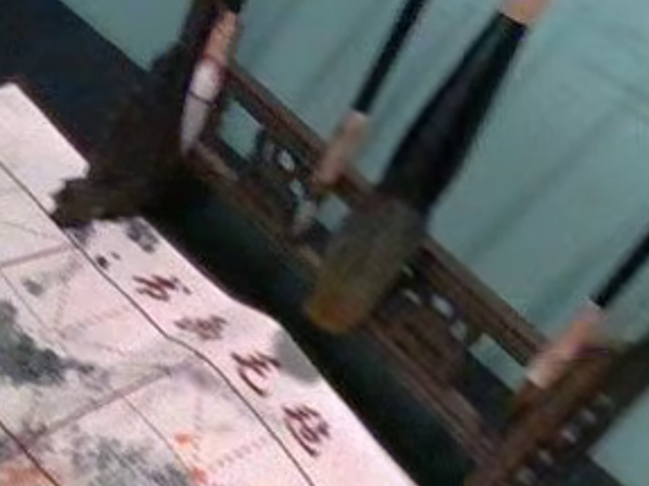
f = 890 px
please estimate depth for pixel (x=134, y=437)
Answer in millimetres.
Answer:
Roughly 353 millimetres.
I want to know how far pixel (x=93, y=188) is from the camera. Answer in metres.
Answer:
It's roughly 0.453 metres from the lens.
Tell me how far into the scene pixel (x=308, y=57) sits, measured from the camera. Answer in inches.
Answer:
21.5 inches from the camera.
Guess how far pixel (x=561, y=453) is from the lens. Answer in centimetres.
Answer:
32.7 centimetres.
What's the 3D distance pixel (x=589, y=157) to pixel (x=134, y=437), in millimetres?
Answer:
roughly 255 millimetres
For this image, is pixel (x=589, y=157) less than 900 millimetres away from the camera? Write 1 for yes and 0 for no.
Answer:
1
